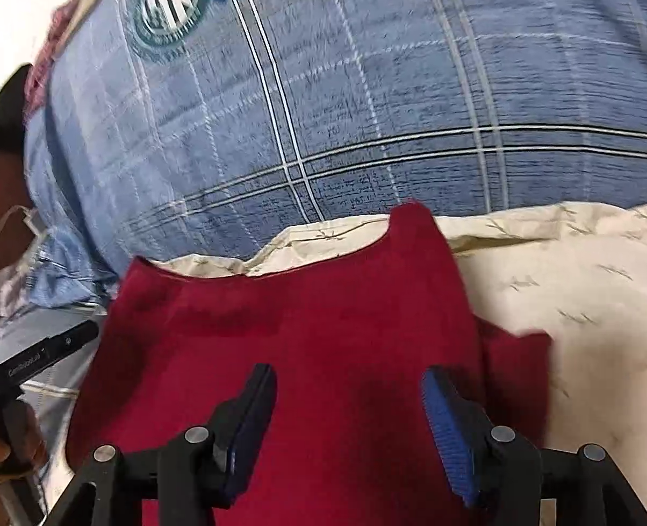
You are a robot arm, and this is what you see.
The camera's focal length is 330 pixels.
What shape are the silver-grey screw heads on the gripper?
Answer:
The screw heads on the gripper are round.
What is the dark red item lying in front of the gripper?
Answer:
A piece of dark red fabric
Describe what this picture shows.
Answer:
A black gripper with two fingers is reaching toward a dark red piece of fabric, with cream patterned fabric and blue plaid fabric behind it.
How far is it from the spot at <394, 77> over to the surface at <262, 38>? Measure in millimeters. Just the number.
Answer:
119
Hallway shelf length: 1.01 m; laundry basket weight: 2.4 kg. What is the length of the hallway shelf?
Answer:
The hallway shelf is 1.01 m long.
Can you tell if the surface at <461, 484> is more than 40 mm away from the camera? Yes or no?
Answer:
yes
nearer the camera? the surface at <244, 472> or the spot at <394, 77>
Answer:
surface at <244, 472>
